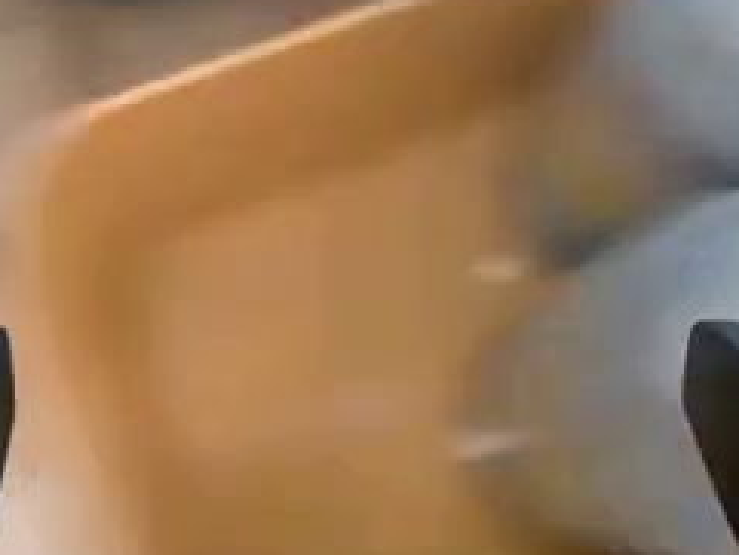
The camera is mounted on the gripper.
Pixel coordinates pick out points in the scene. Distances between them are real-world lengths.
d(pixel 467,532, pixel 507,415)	32 millimeters
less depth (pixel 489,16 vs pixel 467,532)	pixel 489,16
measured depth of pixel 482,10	222 millimeters
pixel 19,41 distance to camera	282 millimeters
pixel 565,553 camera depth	262 millimeters
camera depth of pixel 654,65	172 millimeters
